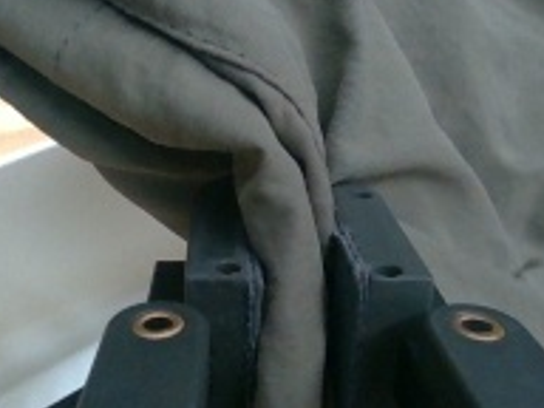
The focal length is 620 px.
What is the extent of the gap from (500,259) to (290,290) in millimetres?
68

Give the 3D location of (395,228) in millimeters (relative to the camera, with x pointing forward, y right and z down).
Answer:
(92, 18, 4)

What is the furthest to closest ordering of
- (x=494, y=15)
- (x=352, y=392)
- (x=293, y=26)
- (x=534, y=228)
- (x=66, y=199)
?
(x=66, y=199), (x=494, y=15), (x=534, y=228), (x=293, y=26), (x=352, y=392)

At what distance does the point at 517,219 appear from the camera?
0.155 meters

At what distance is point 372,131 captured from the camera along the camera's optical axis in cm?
11.4

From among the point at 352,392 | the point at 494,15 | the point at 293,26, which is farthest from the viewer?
the point at 494,15

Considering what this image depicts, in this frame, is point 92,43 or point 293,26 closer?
point 92,43

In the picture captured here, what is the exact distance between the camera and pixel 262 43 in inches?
3.56

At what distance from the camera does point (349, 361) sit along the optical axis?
8.1cm

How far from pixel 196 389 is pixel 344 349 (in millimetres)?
28

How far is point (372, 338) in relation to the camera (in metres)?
0.080

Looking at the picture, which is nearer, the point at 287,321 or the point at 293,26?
the point at 287,321

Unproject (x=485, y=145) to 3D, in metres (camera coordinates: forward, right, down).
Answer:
(0.160, 0.054, -0.015)

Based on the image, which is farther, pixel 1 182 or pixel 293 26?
pixel 1 182

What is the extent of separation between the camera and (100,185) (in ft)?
0.757

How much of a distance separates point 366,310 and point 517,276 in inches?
2.80

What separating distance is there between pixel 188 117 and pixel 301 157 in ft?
0.059

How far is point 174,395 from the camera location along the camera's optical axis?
0.061 meters

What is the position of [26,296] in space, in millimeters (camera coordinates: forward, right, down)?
(233, -96, 36)

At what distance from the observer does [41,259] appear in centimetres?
22.7

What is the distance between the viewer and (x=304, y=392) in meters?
0.083

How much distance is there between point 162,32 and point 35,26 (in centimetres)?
1.9
